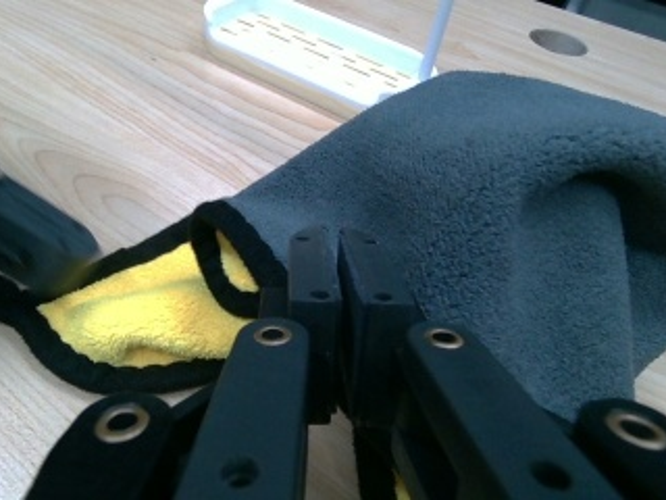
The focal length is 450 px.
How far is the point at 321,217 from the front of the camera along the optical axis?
0.466 ft

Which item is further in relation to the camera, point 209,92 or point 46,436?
point 209,92

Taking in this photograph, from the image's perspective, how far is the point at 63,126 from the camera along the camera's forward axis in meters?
0.235

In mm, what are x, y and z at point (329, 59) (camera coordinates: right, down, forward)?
(-3, -127, 301)

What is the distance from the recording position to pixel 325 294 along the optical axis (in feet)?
0.266

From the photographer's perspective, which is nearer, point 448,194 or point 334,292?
point 334,292

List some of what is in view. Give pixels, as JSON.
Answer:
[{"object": "cloth", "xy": [529, 209]}]

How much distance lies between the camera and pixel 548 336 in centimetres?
11.5

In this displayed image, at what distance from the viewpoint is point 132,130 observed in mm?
241

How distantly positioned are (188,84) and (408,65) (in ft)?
0.467

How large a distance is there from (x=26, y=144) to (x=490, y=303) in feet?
0.771

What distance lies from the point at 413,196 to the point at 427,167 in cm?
1.2

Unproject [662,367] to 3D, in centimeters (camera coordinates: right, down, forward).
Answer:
(13.4, 4.8, 19.5)

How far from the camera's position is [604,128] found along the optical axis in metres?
0.115

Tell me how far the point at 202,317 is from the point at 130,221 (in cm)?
7.2

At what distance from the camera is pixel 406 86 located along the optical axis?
11.48 inches

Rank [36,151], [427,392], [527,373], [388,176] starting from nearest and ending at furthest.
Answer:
[427,392] < [527,373] < [388,176] < [36,151]

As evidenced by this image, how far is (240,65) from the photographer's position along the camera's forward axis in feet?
0.972
